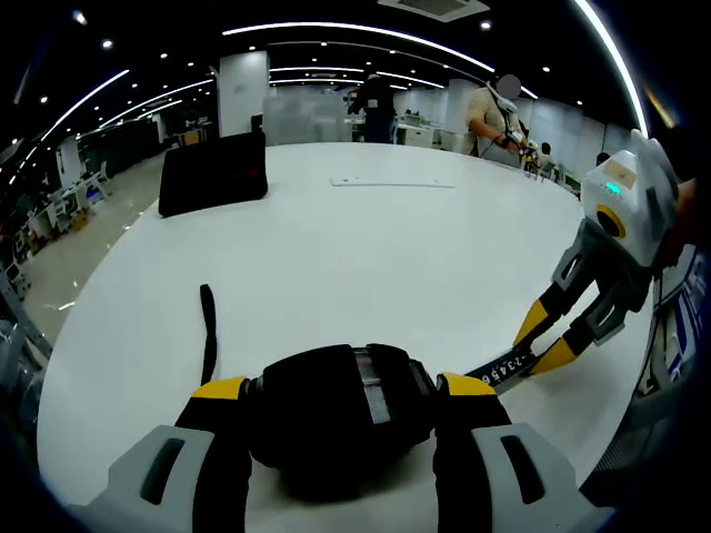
[INFO] the black strap at (210, 337) z distance from camera: 0.165 metres
[INFO] est. distance point (508, 113) to point (339, 139): 1.149 metres
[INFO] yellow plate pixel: no yellow plate in this image
[INFO] measured distance point (253, 351) to point (206, 123): 5.267 metres
